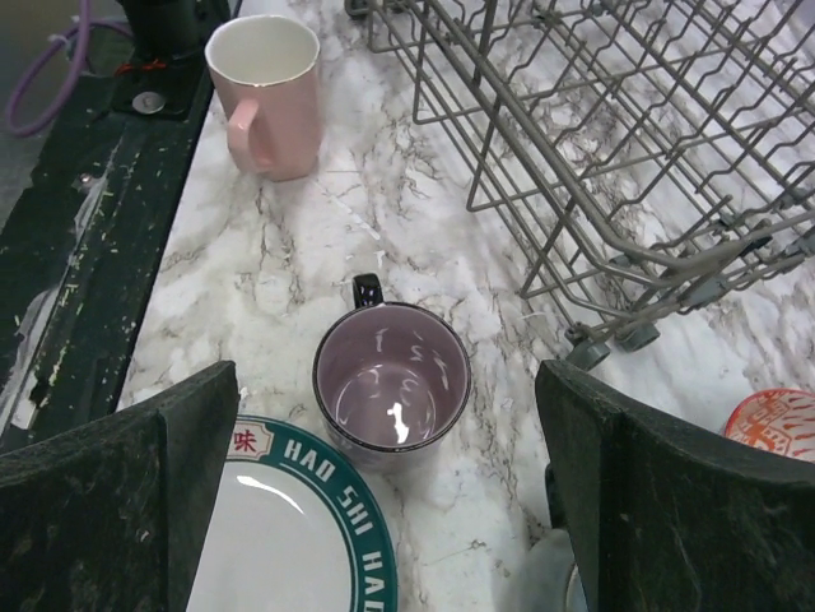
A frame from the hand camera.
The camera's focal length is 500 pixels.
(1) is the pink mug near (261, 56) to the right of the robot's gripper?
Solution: no
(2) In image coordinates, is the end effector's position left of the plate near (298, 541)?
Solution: no
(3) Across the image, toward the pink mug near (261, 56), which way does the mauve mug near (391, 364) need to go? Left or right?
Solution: left
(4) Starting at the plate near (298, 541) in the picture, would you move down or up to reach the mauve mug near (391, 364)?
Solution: up
